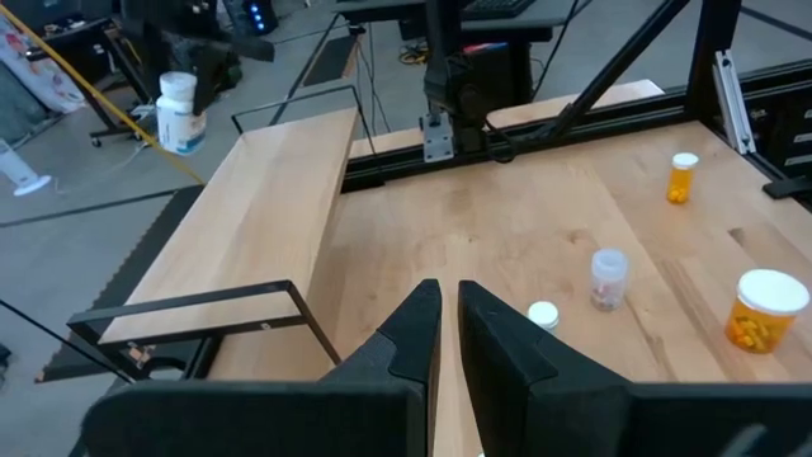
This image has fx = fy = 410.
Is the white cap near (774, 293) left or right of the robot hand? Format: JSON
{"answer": "right"}

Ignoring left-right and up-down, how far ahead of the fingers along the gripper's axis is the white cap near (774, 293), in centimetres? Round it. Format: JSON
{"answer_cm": 20}

